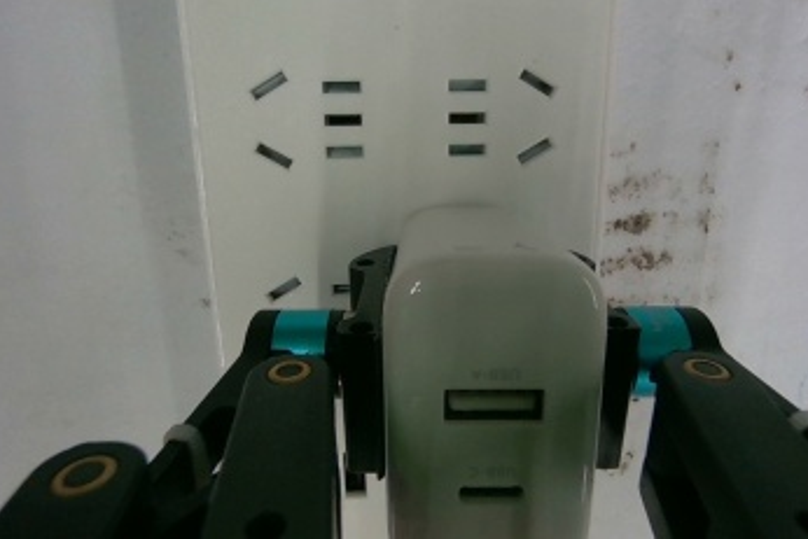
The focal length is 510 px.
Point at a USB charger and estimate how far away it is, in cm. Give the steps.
Position in the image: (491, 365)
Edge pixels: (384, 372), (603, 372)
Apparent span = 603 - 384 = 219 px
Physical span: about 2.9 cm
Distance from the camera = focal length * physical span / apparent span = 510 * 2.9 / 219 = 6.8 cm
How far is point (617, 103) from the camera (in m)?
0.132
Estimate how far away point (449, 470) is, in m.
0.070
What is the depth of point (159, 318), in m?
0.139
